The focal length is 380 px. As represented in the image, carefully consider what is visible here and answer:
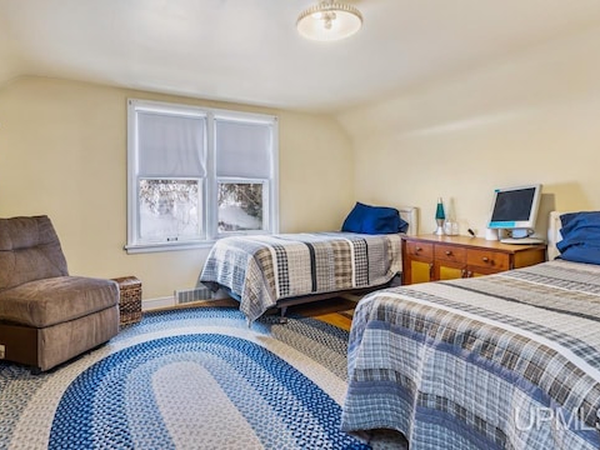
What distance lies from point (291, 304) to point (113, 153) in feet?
7.47

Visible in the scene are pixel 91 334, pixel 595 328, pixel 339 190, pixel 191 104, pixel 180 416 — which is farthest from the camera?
pixel 339 190

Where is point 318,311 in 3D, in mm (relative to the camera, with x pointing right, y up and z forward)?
(179, -873, 3852)

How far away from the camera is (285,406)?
2063mm

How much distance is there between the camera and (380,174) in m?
4.80

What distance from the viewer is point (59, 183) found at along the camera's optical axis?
11.3 ft

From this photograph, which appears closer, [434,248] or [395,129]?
[434,248]

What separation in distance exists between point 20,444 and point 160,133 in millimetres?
2951

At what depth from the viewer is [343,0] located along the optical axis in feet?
6.89

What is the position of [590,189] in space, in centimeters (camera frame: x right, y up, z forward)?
(211, 26, 286)

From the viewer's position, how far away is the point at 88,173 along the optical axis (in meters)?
3.58

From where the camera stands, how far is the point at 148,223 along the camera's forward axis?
394 cm

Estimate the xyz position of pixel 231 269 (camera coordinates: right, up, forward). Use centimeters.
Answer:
(-65, -42, 358)

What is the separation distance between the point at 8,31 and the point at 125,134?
1389 millimetres

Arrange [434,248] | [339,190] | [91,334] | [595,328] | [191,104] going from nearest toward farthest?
1. [595,328]
2. [91,334]
3. [434,248]
4. [191,104]
5. [339,190]

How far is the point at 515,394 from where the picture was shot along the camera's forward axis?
1187 millimetres

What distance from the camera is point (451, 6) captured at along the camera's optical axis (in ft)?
7.22

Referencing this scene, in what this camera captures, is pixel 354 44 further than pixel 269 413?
Yes

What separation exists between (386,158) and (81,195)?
337 centimetres

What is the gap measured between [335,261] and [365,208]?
1246 mm

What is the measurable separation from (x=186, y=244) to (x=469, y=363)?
3.29m

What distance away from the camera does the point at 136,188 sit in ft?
12.5

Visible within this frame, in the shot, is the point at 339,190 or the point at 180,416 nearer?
the point at 180,416
